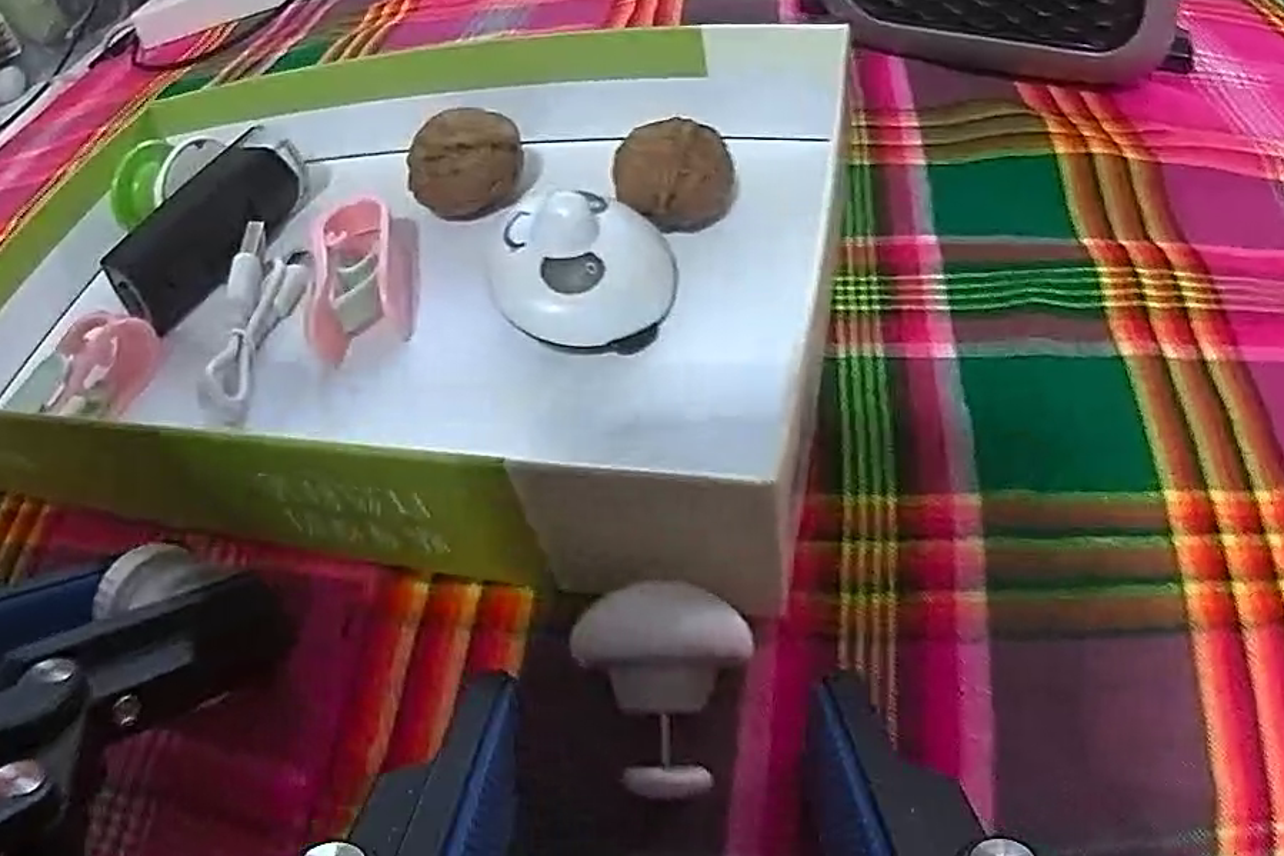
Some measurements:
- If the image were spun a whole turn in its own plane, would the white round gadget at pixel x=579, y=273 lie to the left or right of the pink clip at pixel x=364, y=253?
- Right
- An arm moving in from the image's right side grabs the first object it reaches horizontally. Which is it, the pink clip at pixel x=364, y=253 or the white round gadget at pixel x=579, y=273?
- The white round gadget
